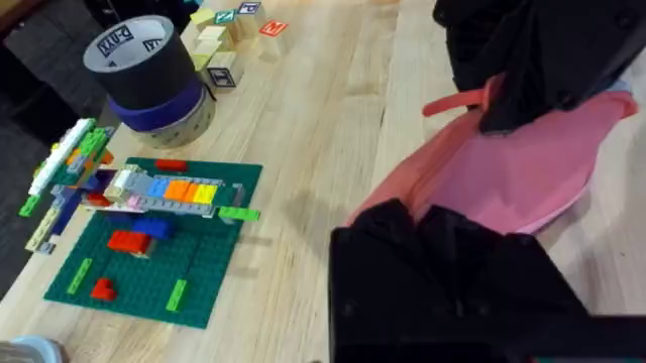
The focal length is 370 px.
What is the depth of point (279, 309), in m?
0.286
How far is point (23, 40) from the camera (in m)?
2.352
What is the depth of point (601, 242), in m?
0.274
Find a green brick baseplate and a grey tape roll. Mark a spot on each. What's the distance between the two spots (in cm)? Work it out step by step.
Green brick baseplate: at (82, 272), depth ≈ 32.8 cm
Grey tape roll: at (137, 61), depth ≈ 34.0 cm
Difference across the image ≈ 19.8 cm
Depth difference = 34.0 - 32.8 = 1.2 cm
Distance = sqrt(difference across the image^2 + depth difference^2) = sqrt(19.8^2 + 1.2^2) = 19.8 cm
